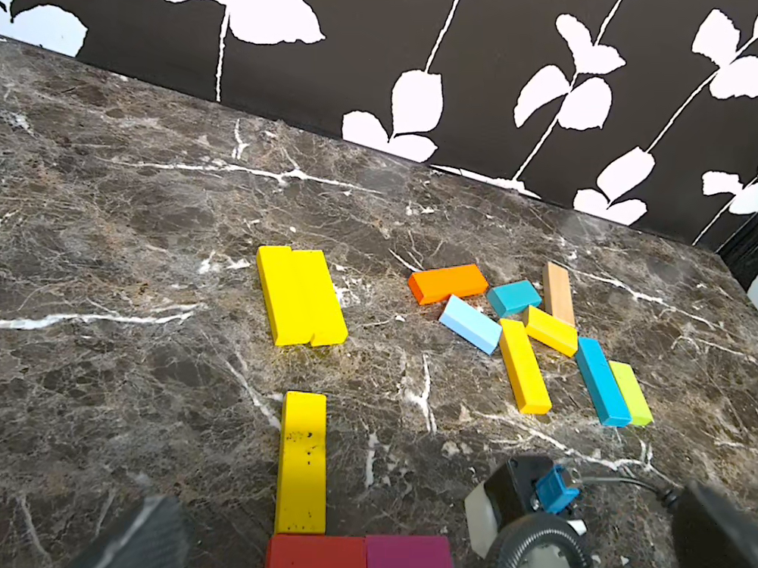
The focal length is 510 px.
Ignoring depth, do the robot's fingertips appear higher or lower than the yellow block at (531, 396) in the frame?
Lower

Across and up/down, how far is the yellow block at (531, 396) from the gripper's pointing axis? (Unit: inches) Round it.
4 in right, 10 in down

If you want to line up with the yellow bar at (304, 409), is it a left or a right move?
Left

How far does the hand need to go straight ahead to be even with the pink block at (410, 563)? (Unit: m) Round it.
0.14 m

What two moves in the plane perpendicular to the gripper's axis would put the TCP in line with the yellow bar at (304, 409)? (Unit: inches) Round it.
3 in left, 8 in down

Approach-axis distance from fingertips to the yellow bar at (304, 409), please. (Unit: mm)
210 mm

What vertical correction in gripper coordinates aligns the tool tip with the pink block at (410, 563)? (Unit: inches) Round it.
10 in down

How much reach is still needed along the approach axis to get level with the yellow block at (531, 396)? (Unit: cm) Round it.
29 cm

